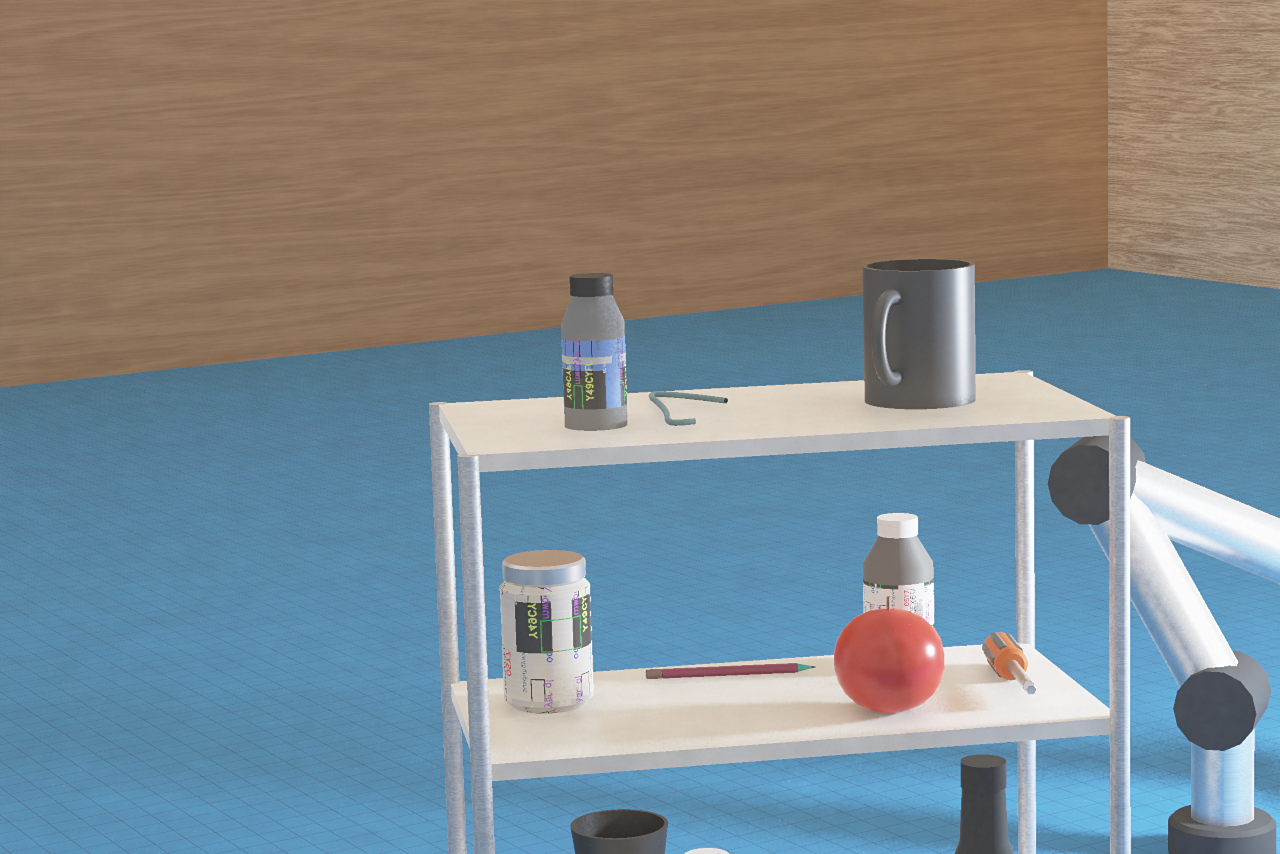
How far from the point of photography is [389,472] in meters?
4.192

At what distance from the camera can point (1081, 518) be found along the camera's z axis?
2.277 meters

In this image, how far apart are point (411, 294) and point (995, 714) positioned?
3.751 m

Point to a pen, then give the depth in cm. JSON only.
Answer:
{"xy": [726, 670], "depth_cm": 207.3}

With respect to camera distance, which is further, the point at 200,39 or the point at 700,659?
the point at 200,39

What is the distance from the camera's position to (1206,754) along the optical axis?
7.493ft

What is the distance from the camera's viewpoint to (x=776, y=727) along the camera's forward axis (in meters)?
1.934

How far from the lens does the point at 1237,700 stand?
2254mm

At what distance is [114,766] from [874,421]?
42.26 inches

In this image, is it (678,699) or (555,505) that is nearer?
(678,699)

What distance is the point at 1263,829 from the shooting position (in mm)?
2281

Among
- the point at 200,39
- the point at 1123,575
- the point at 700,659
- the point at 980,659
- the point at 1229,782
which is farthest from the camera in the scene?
the point at 200,39

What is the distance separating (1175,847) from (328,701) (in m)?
0.975

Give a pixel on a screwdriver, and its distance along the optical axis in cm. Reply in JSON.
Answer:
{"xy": [1008, 659], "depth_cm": 203.0}

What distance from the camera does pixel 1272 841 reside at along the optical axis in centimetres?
229.0

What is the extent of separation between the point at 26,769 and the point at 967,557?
129.9 cm

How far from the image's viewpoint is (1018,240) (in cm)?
639.0

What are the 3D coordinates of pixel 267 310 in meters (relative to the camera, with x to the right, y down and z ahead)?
(-0.732, -0.229, 5.444)

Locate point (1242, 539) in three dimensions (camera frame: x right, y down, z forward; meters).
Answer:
(0.500, 0.093, 2.301)
